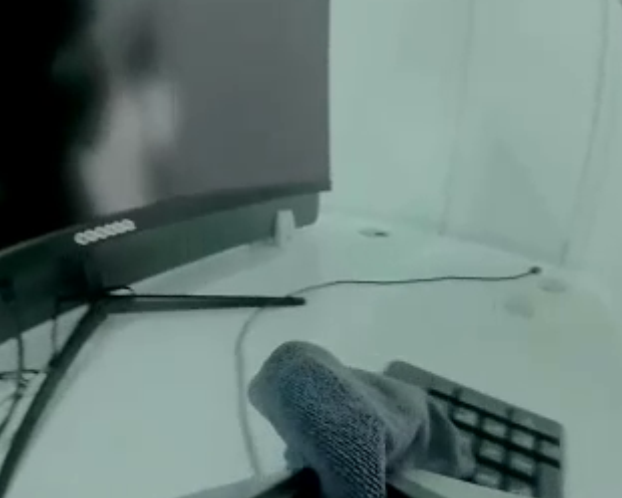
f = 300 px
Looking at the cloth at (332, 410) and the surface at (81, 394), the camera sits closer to the cloth at (332, 410).
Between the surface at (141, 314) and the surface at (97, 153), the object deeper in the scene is the surface at (141, 314).
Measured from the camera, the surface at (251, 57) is 0.300m away.
